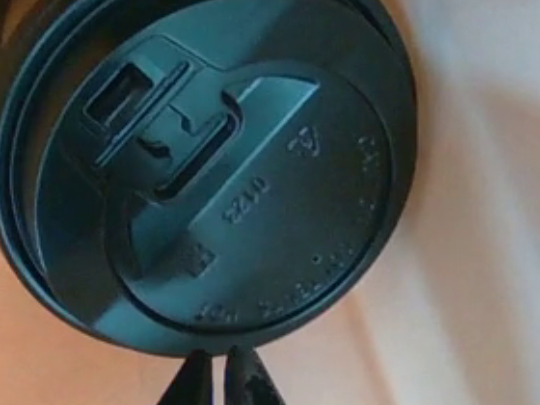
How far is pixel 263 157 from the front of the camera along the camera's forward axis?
139 mm

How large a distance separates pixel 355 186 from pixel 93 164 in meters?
0.05

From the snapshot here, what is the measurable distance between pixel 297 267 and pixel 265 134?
2.6 cm

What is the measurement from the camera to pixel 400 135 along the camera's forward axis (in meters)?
0.15

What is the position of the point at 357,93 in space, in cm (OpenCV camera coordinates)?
(1.4, -1.8, 14.1)

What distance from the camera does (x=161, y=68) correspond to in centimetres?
12.8

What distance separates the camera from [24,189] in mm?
133

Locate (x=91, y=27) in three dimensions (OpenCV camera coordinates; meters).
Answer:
(-0.027, -0.026, 0.128)

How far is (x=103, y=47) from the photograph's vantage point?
125 mm

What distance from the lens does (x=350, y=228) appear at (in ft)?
0.49

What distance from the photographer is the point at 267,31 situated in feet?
0.43

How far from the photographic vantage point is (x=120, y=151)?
5.20 inches

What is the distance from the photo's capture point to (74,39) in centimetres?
12.8

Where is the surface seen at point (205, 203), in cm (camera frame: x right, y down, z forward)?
(-1.1, 0.0, 14.0)
